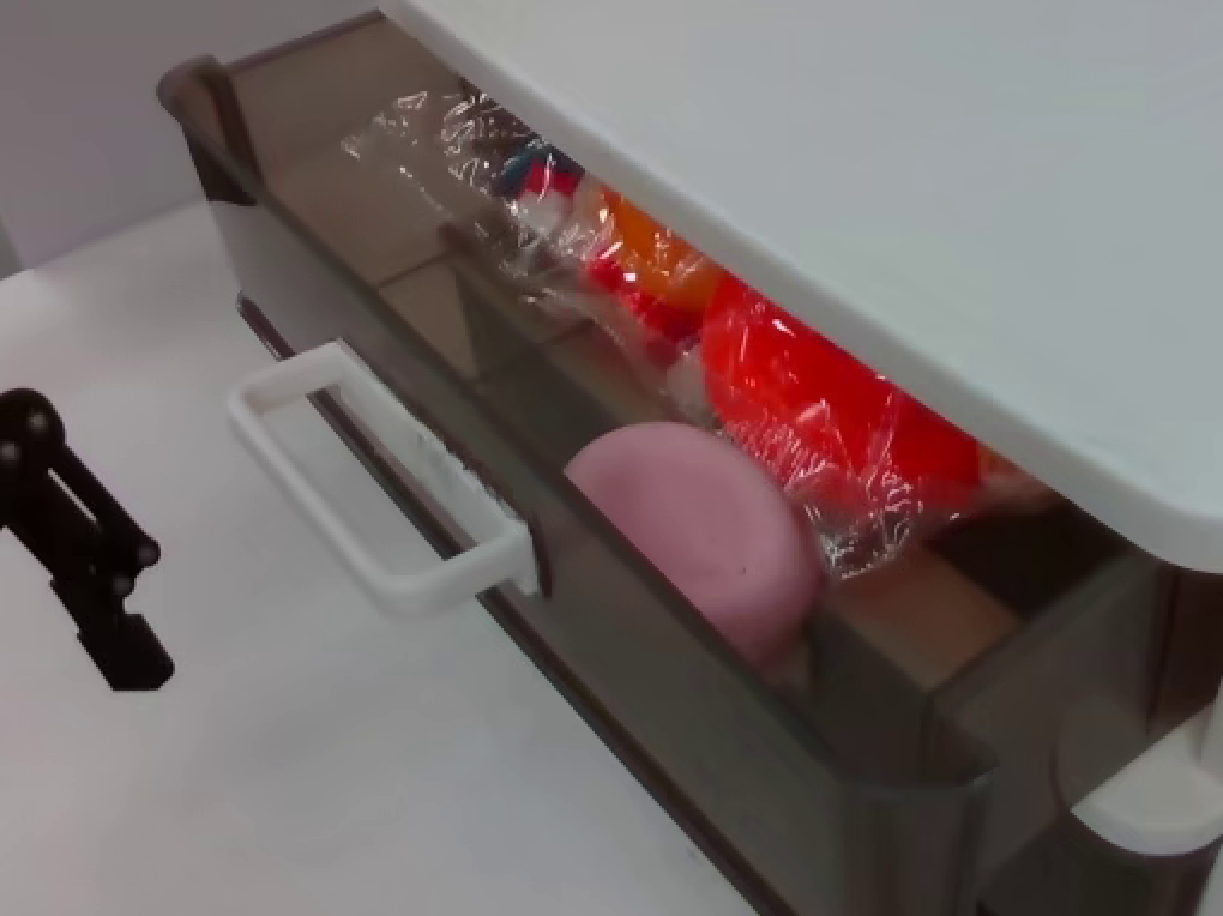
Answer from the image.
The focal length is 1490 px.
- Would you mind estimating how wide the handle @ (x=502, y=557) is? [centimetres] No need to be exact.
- 4 cm
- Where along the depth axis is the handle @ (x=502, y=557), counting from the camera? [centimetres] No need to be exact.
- 34 cm
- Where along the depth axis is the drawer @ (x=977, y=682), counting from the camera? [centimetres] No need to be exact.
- 27 cm
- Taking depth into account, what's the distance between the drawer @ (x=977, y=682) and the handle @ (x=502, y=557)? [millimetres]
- 118 mm
